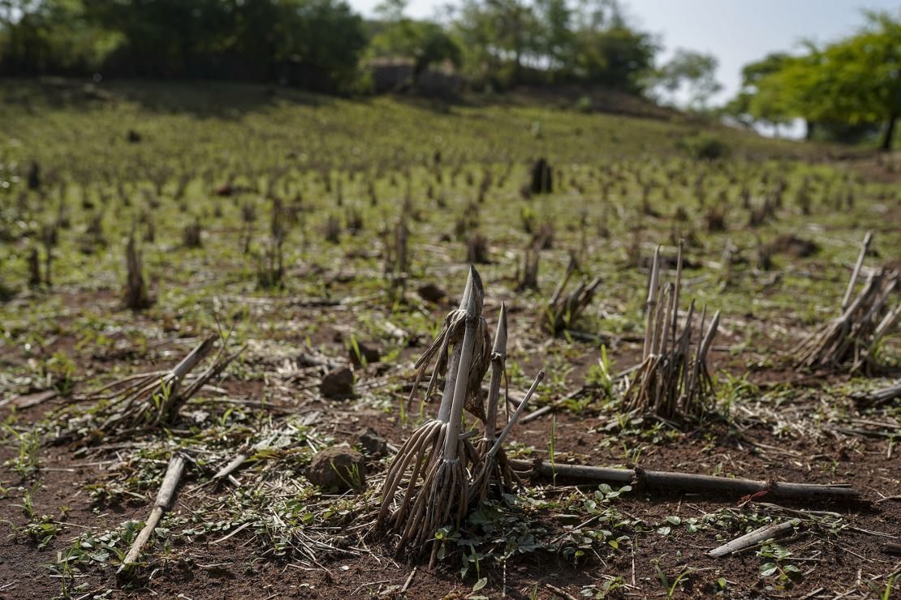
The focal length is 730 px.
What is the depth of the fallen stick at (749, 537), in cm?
281.8
